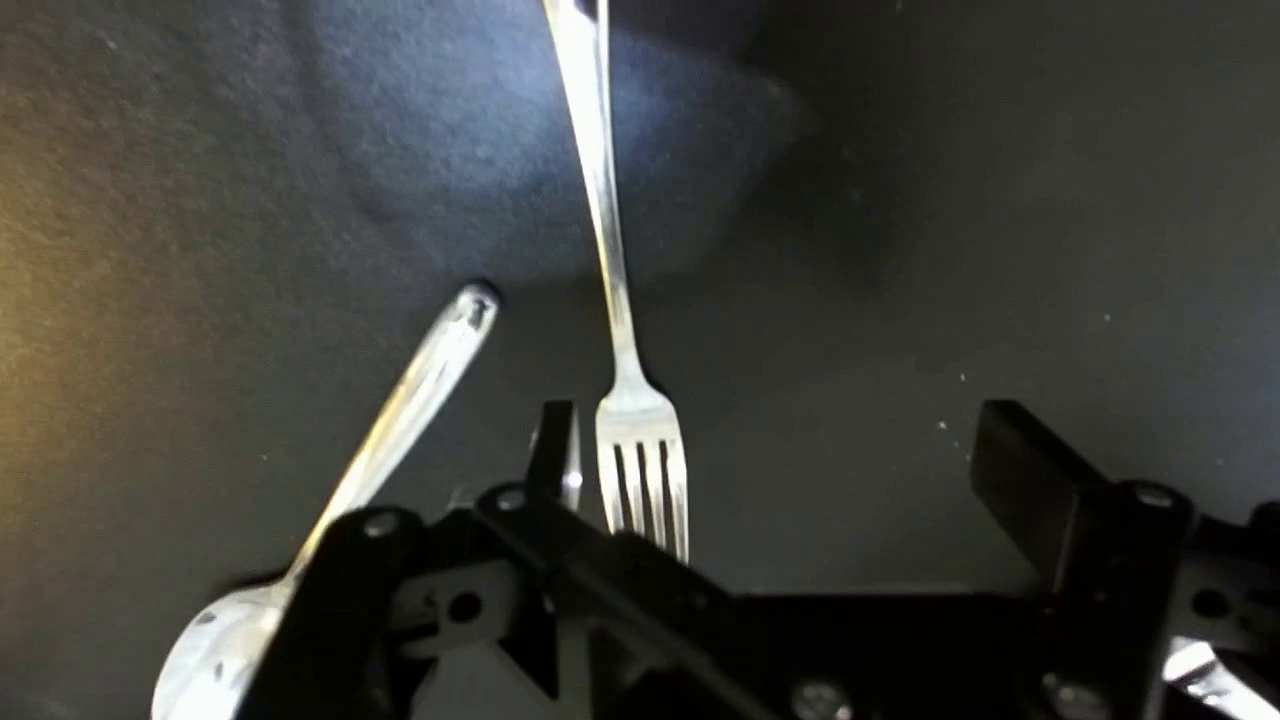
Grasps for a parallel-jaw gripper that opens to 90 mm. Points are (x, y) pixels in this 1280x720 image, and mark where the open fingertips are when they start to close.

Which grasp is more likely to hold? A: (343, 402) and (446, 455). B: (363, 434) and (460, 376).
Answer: A

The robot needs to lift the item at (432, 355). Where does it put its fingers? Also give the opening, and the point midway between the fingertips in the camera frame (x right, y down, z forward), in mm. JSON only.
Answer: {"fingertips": [[354, 374], [465, 436]], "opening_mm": 34, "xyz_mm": [-65, 12, 204]}

